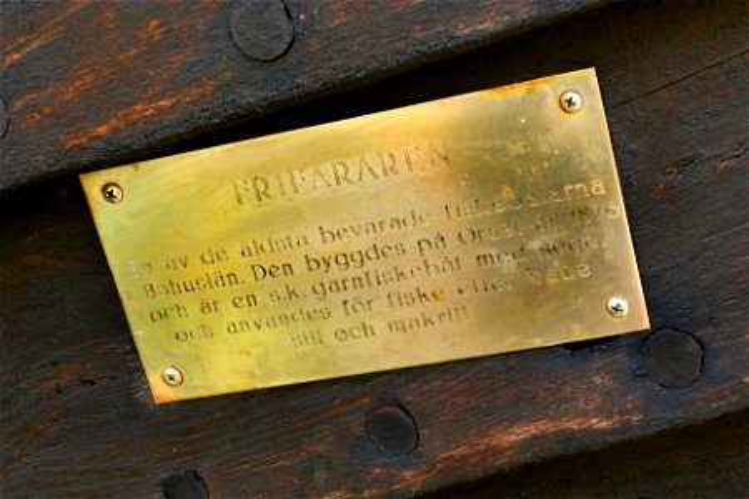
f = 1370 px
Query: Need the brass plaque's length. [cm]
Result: 17.5
